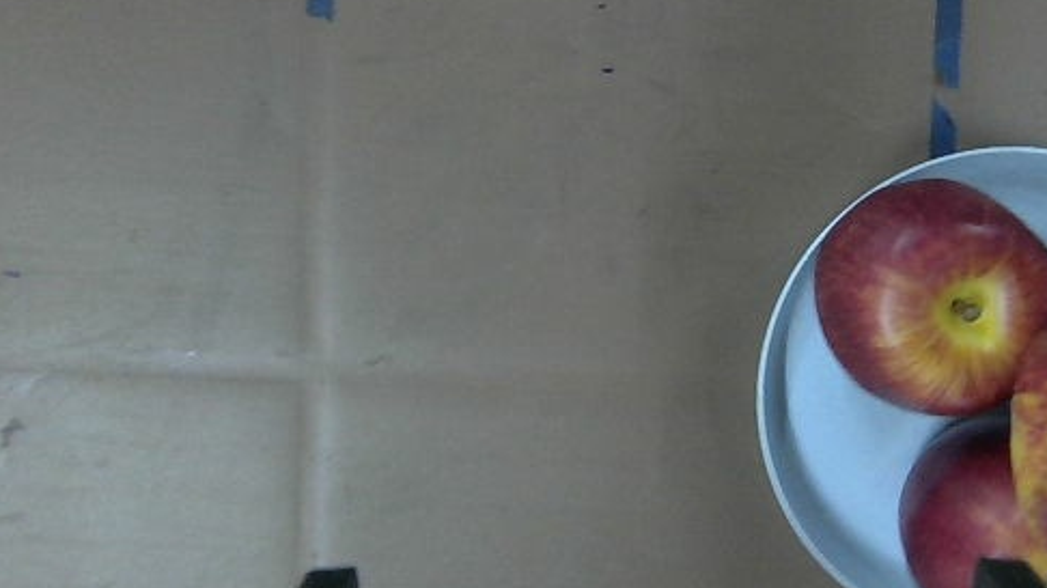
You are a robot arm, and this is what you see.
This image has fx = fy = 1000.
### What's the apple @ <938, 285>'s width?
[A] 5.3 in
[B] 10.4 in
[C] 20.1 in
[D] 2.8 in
[D]

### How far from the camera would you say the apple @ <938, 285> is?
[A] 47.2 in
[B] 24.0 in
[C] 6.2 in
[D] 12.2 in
[D]

